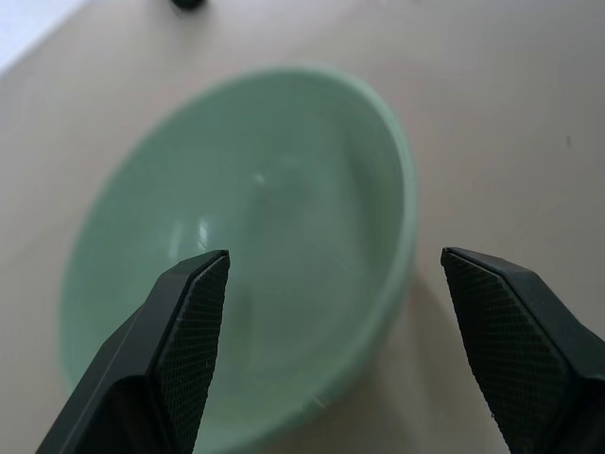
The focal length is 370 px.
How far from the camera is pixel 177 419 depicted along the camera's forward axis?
63 mm

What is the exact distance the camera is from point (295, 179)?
16.2cm

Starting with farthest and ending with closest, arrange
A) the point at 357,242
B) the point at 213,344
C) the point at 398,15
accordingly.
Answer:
the point at 398,15, the point at 357,242, the point at 213,344

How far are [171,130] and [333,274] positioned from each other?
0.317 feet

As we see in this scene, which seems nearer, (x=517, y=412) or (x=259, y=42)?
(x=517, y=412)

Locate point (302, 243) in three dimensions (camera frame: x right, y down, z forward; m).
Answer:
(0.000, 0.006, 0.150)

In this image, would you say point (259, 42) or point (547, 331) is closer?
point (547, 331)

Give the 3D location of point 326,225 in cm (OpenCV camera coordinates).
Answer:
(0.9, -0.1, 14.6)

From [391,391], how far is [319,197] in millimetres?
78

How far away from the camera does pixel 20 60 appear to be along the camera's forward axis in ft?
1.447

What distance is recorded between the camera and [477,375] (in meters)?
0.084

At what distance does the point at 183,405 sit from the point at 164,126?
0.133m

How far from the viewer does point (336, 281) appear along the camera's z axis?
0.133 m

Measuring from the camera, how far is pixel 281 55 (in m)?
0.226

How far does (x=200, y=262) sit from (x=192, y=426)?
0.035m

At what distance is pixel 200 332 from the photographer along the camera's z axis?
0.077 meters

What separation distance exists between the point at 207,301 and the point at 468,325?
0.061 metres

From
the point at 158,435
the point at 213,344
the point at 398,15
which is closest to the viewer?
the point at 158,435

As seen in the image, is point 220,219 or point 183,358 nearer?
point 183,358

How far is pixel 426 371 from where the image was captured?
10.2cm

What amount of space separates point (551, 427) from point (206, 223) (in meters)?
0.142

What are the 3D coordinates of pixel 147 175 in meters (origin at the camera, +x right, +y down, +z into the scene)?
(-0.070, -0.024, 0.168)

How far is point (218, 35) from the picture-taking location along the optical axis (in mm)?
271
